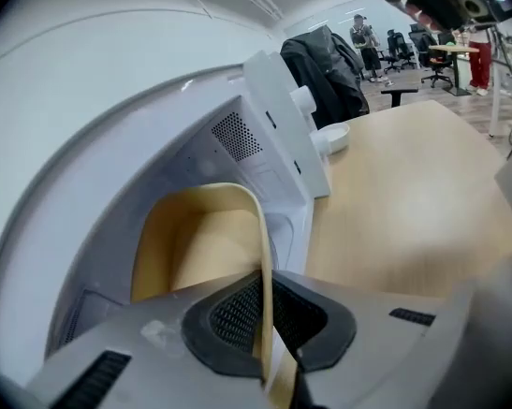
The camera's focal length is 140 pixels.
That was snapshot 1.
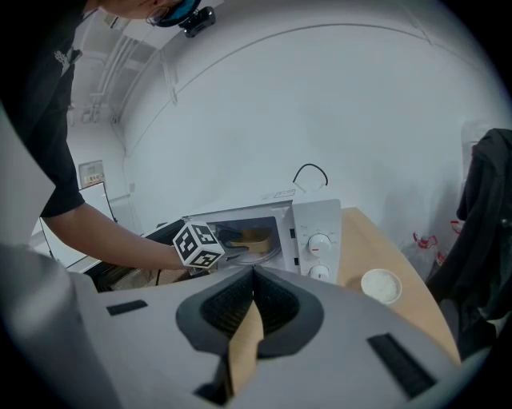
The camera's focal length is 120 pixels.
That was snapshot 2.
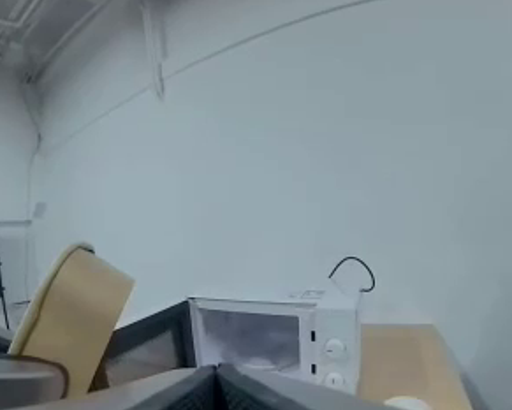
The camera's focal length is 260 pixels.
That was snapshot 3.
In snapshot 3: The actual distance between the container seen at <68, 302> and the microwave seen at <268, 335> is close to 64.1 cm.
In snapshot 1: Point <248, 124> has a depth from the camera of 13.7 cm.
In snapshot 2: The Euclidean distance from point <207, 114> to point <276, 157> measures 63.1 cm.
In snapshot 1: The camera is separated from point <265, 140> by 14.6 cm.
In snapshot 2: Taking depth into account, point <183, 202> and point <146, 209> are 111.4 cm apart.
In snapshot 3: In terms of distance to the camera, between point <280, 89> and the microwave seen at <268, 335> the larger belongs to point <280, 89>.
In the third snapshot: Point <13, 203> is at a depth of 182.9 cm.
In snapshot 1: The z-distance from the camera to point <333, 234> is 19.2 cm.
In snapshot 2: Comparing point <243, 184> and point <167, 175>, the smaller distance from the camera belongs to point <243, 184>.
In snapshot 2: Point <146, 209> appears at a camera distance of 153.3 cm.
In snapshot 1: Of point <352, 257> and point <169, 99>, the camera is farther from point <352, 257>.
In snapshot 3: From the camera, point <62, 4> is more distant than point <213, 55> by 19.8 cm.
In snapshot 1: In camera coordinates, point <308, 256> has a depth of 19.3 cm.
